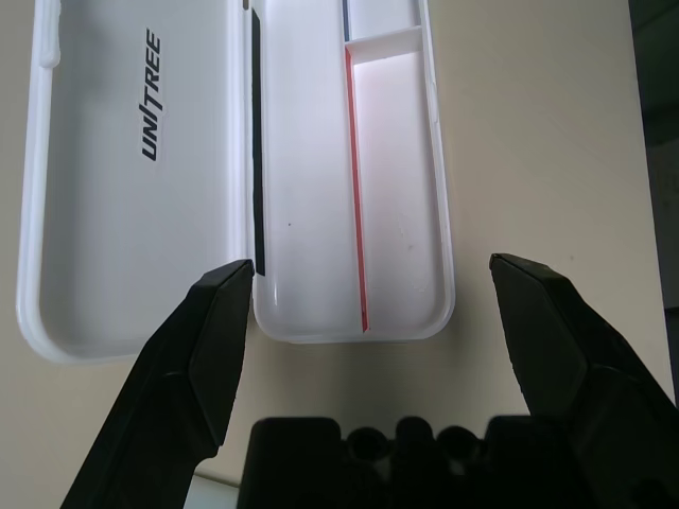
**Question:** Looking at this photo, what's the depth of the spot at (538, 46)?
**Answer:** 7.3 inches.

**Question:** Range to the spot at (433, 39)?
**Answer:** 7.9 inches.

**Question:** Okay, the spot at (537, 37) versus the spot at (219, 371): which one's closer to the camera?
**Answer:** The spot at (219, 371).

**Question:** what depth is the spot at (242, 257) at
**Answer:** 7.4 inches.

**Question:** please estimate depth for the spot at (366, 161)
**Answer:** 7.6 inches.

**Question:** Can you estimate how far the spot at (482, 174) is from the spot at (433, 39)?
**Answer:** 2.9 inches.

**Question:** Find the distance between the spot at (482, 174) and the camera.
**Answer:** 7.2 inches.

